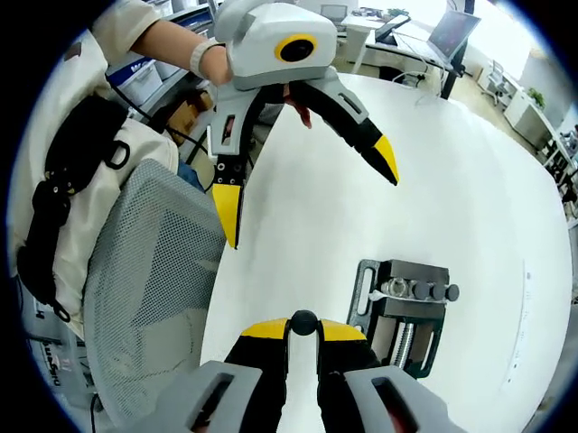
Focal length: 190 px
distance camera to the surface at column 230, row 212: 131 mm.
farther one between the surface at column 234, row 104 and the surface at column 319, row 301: The surface at column 319, row 301.
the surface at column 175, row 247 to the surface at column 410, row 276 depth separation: 50 mm.
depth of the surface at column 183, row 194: 218 mm.
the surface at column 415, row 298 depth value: 155 mm.
